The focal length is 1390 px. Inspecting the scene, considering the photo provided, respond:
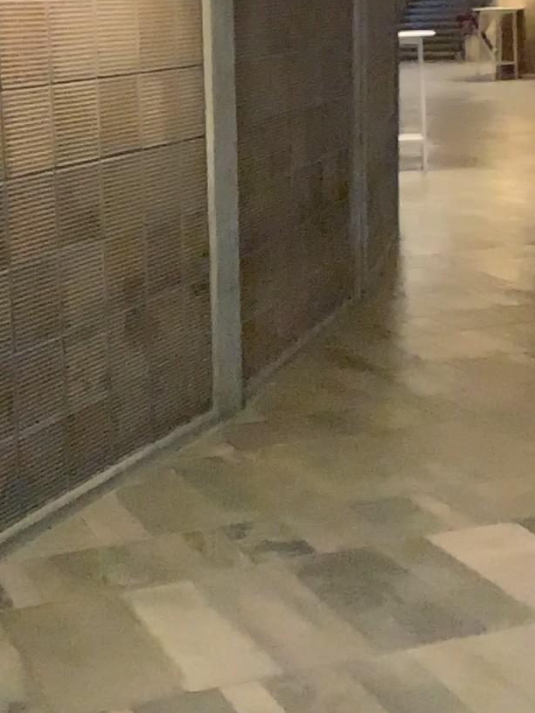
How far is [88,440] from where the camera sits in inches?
174

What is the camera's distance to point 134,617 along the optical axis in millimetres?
3576

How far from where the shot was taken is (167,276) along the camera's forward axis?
15.7ft

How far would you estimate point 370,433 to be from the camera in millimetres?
4963

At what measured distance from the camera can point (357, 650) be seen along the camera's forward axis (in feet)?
11.2

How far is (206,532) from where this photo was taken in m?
4.11

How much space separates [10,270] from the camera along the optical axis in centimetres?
392
